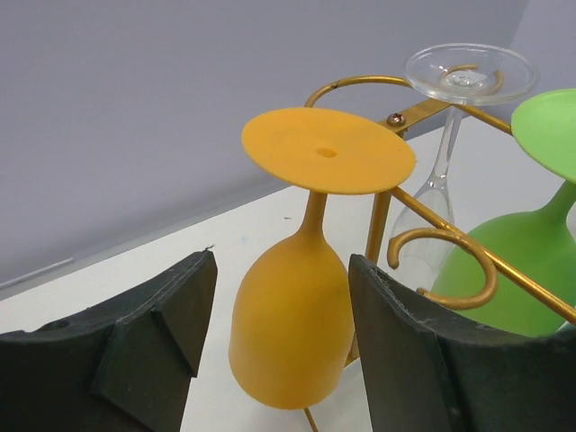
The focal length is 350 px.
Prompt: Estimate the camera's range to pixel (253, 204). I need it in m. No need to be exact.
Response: roughly 0.63 m

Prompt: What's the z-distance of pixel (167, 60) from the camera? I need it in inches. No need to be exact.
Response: roughly 17 in

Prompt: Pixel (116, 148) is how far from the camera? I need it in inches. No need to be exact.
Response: roughly 19 in

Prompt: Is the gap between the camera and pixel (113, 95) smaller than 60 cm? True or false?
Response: true

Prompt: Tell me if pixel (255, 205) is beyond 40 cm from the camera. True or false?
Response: true

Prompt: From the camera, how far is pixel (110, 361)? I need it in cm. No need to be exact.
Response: roughly 7 cm

